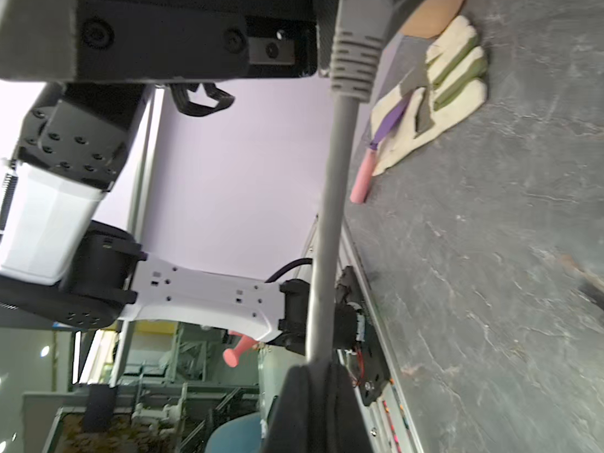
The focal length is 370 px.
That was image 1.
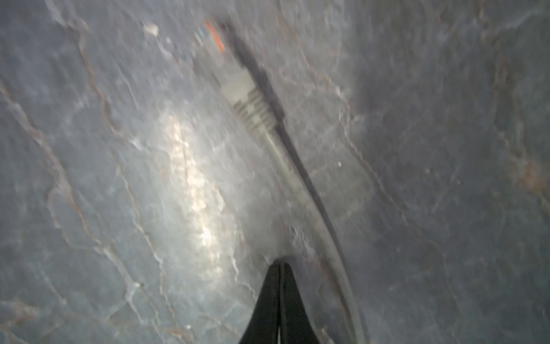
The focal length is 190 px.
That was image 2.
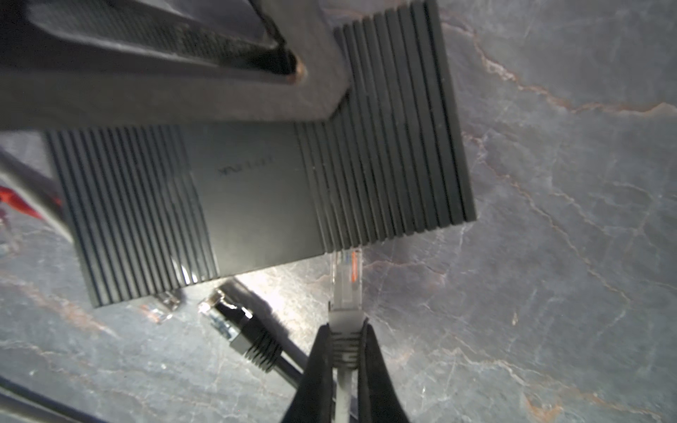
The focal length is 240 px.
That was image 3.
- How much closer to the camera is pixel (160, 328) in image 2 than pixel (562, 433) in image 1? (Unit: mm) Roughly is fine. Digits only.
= 185
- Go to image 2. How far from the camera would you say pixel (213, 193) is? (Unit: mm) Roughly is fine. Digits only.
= 90
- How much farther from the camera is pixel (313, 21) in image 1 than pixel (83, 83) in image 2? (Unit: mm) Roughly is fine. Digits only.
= 57
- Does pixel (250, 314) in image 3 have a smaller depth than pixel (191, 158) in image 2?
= no
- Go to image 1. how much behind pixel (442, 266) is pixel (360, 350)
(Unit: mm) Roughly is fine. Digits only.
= 133
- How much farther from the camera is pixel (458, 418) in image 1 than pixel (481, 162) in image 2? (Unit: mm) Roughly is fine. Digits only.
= 301
